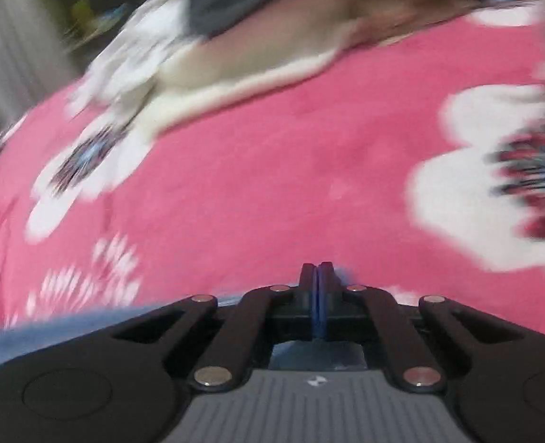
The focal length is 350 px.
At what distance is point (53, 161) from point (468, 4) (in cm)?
62.0

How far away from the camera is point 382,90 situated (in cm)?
30.3

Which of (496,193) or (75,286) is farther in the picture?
(75,286)

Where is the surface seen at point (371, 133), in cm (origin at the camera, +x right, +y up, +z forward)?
(7.6, 6.8, 26.5)

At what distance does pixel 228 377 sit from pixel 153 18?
0.555m

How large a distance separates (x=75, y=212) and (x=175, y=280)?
17.2cm

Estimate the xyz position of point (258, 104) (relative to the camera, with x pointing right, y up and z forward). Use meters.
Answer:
(-0.015, 0.115, 0.341)

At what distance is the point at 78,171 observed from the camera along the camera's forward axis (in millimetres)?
375

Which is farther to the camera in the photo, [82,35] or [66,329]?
[82,35]

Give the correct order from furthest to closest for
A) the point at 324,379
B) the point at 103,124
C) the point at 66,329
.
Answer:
the point at 103,124 > the point at 66,329 > the point at 324,379

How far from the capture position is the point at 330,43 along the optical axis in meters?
0.358

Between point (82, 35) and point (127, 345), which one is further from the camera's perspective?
point (82, 35)

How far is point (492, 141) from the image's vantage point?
0.731 ft

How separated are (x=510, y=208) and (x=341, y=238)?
10.7 cm

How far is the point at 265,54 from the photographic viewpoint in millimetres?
343

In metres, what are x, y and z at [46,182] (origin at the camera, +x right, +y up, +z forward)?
(-0.295, 0.043, 0.393)

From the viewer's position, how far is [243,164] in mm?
282

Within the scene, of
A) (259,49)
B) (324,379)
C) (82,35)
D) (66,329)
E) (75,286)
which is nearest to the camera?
(324,379)

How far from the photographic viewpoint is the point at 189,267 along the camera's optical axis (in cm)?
22.4

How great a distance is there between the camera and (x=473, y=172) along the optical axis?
0.210 m

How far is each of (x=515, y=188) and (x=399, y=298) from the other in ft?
0.368

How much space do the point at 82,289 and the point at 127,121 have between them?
25.0cm

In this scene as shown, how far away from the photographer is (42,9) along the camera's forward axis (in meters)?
1.158
